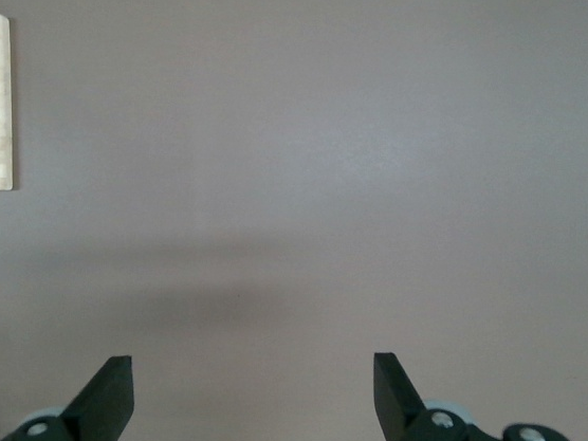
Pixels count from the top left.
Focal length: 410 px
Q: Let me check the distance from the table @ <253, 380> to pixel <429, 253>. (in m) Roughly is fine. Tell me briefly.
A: About 0.31 metres.
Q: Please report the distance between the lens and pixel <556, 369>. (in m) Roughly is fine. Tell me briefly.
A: Roughly 0.59 metres from the viewpoint.
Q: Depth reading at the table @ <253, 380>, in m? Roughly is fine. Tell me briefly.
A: Its depth is about 0.59 metres.
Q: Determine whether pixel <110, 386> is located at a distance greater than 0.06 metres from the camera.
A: Yes
